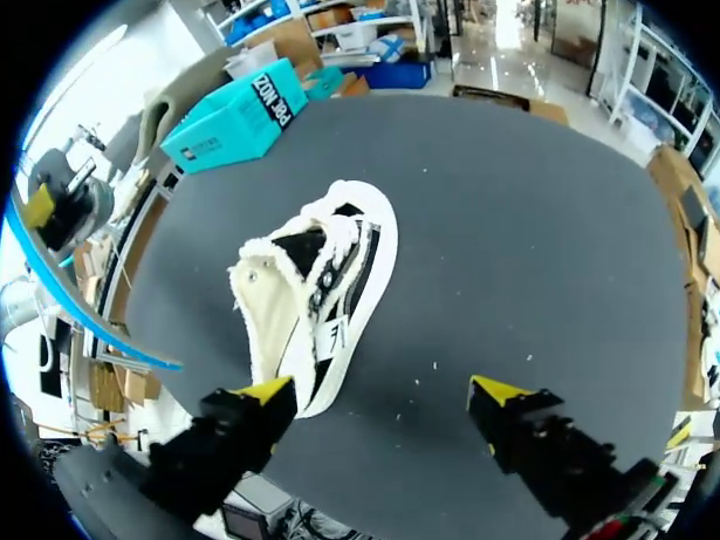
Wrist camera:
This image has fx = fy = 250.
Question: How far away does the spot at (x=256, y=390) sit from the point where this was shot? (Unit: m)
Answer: 0.089

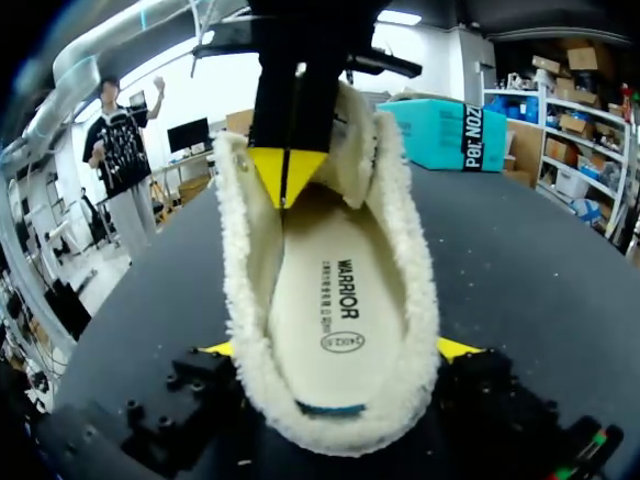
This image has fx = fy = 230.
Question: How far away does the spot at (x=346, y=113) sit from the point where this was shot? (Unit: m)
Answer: 0.117

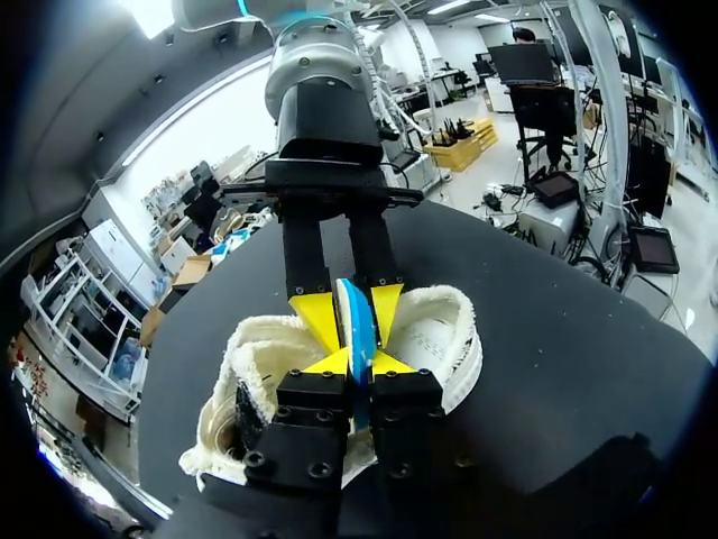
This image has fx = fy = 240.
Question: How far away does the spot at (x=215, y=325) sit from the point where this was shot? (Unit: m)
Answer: 0.329

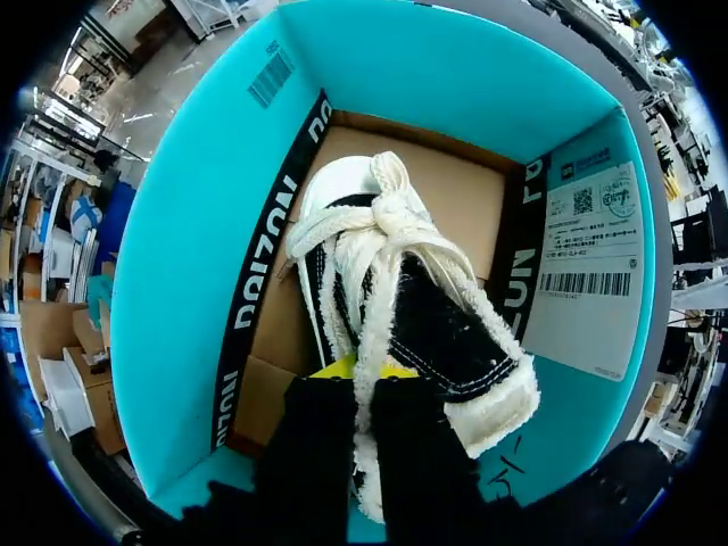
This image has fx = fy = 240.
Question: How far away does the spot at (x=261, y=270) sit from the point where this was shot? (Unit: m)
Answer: 0.161

